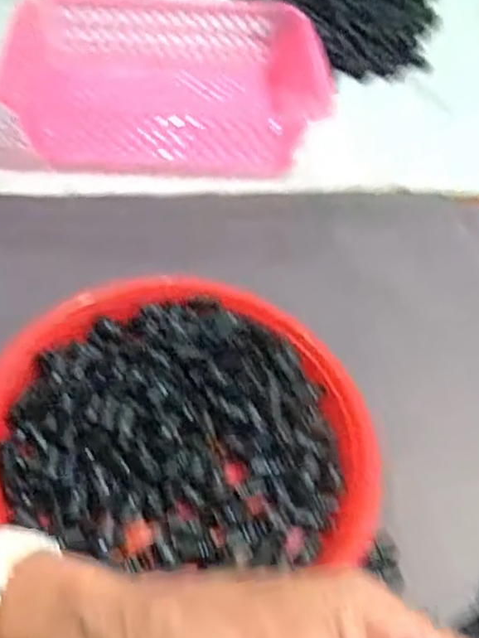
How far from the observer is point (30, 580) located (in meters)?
0.209

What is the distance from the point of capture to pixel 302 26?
70.5 centimetres

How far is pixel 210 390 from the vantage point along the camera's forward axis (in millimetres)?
455

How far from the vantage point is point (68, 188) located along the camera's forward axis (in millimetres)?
599

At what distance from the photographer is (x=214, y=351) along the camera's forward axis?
476mm

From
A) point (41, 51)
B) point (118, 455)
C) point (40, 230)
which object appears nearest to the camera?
point (118, 455)

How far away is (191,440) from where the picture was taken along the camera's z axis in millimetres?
437

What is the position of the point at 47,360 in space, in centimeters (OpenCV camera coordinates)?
(-13.5, 2.9, 45.5)

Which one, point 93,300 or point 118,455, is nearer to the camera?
point 118,455

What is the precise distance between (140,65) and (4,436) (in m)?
0.482

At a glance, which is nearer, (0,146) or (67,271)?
(67,271)

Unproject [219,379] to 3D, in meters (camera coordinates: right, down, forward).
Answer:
(-0.015, 0.041, 0.461)

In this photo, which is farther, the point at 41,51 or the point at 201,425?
the point at 41,51

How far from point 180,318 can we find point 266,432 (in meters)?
0.106

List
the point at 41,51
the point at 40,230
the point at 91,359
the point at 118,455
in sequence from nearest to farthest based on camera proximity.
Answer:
1. the point at 118,455
2. the point at 91,359
3. the point at 40,230
4. the point at 41,51

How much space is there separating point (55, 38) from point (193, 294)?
38.1 cm

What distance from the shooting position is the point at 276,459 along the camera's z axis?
442mm

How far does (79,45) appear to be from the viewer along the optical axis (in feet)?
2.302

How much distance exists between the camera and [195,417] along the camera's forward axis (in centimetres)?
44.4

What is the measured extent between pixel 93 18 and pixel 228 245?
333mm

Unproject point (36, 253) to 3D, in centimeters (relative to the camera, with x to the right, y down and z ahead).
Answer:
(-17.7, -5.7, 55.5)

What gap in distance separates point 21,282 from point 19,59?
0.279m

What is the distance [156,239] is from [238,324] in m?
0.127
